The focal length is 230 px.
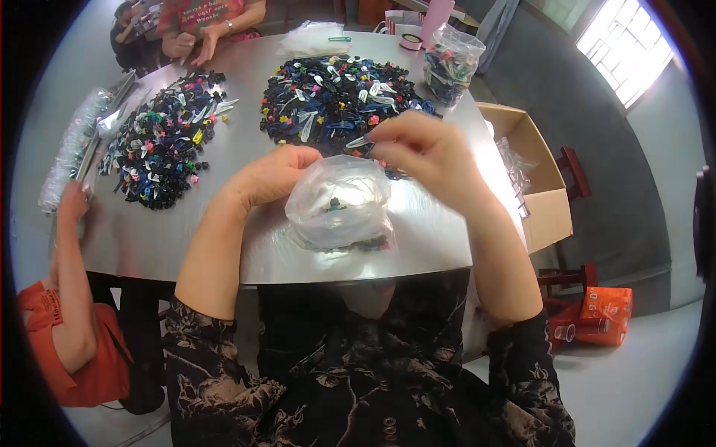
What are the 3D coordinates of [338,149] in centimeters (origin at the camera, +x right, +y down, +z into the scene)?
(-3.9, -11.8, 33.8)

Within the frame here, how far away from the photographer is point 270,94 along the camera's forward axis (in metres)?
0.368

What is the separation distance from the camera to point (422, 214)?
1.276 ft

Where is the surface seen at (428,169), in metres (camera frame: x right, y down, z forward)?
(0.056, -0.049, 0.189)

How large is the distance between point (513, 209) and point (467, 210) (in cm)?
25.0

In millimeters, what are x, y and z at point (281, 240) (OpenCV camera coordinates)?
(-114, 20, 305)

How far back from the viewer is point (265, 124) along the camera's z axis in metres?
0.357

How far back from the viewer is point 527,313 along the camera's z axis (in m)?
0.231

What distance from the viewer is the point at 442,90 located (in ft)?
1.364

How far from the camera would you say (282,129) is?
1.141 ft

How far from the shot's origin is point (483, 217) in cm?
20.8

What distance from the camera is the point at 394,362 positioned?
12.62 inches

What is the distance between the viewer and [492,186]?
1.240 ft

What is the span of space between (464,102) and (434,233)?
1.064 ft
